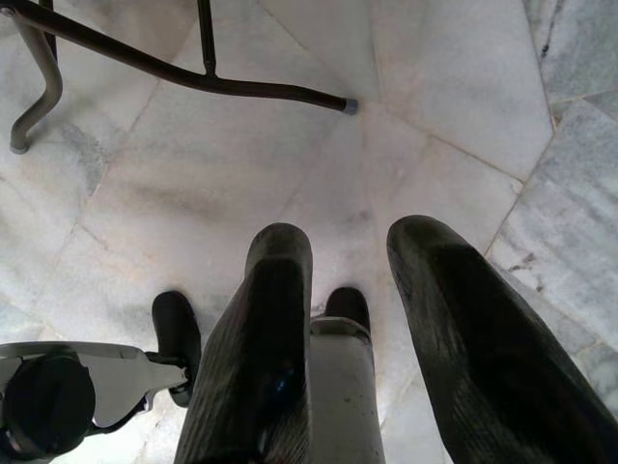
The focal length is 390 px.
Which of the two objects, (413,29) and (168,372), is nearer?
(168,372)

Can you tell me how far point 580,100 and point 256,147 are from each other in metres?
0.52

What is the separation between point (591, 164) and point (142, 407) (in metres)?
0.72

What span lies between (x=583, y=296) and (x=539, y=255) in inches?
3.54

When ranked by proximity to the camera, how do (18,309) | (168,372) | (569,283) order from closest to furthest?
(168,372)
(569,283)
(18,309)

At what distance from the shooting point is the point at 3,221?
719mm

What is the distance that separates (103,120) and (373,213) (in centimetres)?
50.7

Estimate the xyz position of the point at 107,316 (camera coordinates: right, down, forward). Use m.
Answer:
(-0.352, 0.156, 0.681)

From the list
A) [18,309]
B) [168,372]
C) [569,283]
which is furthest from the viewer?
[18,309]

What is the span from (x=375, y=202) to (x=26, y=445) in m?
0.51

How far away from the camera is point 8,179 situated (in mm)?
722

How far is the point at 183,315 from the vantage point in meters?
0.64

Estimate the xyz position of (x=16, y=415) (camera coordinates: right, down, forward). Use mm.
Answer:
(-223, 143, 299)

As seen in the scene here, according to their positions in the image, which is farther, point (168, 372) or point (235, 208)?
point (235, 208)

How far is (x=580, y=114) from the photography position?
61.3 cm

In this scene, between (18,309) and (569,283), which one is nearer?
(569,283)

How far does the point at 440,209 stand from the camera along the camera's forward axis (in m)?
0.63

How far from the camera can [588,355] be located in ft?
1.99

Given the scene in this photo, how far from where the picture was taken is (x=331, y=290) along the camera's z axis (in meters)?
0.65

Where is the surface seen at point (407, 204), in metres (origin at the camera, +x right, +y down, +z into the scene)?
(0.158, -0.037, 0.637)

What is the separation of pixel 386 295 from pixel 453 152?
10.05 inches

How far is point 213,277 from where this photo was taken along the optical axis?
2.170ft

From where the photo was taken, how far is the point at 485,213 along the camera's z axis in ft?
2.06
